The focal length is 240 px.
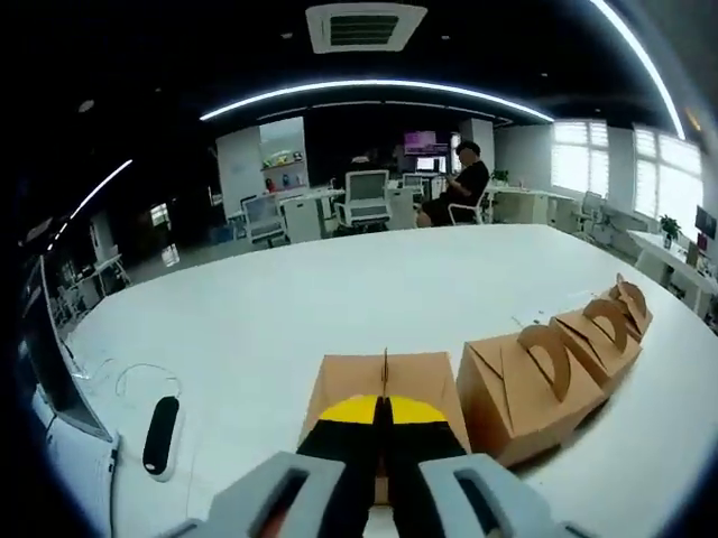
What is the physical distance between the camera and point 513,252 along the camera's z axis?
1.953 ft

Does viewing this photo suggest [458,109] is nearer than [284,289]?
No

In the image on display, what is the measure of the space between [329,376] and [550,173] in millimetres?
5981

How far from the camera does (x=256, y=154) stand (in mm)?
3811

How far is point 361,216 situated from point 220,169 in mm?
3865

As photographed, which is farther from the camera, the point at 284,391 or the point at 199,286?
the point at 199,286

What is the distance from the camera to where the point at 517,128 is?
4152mm

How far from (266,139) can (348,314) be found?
388.1 centimetres

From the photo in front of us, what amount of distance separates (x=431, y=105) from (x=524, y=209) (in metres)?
3.074

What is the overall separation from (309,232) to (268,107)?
3002 millimetres

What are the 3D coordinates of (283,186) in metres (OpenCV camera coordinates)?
(-1.433, -1.578, 3.185)

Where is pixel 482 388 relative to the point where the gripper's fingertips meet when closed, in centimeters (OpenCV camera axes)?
(8.0, 2.2, 2.6)

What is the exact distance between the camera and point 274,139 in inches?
115.54

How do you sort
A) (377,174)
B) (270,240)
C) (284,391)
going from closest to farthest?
(284,391) → (377,174) → (270,240)

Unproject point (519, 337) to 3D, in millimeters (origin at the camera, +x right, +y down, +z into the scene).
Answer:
(122, 41, 173)

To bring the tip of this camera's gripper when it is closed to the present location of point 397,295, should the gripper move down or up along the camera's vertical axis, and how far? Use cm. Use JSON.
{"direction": "up", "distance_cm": 4.0}

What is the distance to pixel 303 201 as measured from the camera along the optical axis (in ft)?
8.629

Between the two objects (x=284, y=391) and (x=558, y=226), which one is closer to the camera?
(x=284, y=391)

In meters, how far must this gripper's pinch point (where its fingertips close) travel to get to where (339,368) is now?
0.044

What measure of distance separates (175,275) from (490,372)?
3.338 feet

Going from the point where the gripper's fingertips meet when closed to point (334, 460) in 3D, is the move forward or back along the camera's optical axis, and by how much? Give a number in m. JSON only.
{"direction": "back", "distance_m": 0.064}

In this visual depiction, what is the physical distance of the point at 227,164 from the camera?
3.702 meters

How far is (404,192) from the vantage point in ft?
8.958

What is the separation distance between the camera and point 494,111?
12.532ft

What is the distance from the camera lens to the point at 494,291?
416 millimetres

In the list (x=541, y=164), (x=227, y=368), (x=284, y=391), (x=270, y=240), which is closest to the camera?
(x=284, y=391)

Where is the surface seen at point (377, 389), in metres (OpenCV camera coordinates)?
(0.000, 0.063, 0.141)
